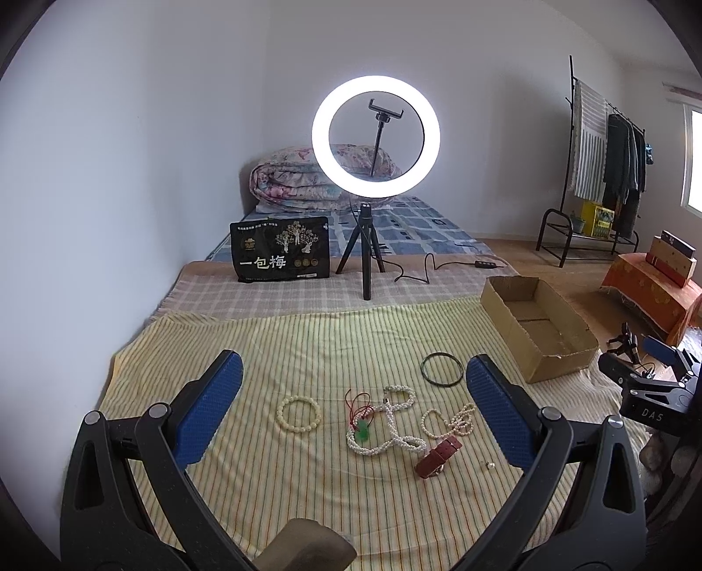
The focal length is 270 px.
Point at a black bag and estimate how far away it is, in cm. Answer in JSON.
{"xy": [281, 254], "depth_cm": 62.1}
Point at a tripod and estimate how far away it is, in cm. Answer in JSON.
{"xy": [366, 252], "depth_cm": 58.9}
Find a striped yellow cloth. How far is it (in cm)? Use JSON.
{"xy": [306, 333], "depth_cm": 46.8}
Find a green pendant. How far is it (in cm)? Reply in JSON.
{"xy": [363, 428], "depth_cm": 30.2}
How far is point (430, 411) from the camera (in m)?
0.324
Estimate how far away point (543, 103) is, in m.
1.453
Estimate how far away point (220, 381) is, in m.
0.086
